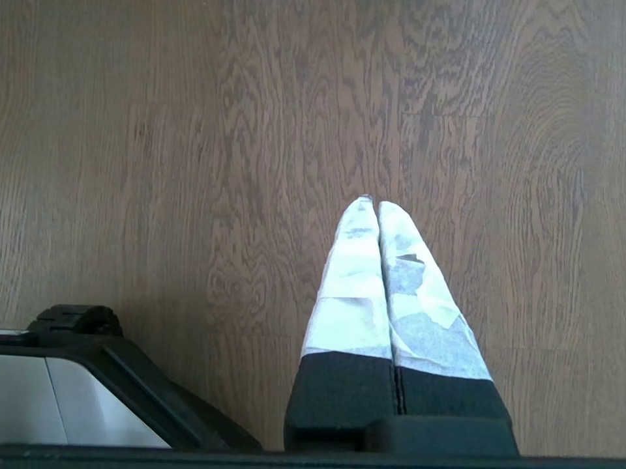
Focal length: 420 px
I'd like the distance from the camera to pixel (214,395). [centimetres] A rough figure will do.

About 59 cm

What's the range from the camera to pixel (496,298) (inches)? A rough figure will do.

About 22 in

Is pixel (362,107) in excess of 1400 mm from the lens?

Nope

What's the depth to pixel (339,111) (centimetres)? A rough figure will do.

About 58 cm

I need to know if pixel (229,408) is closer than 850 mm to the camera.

Yep

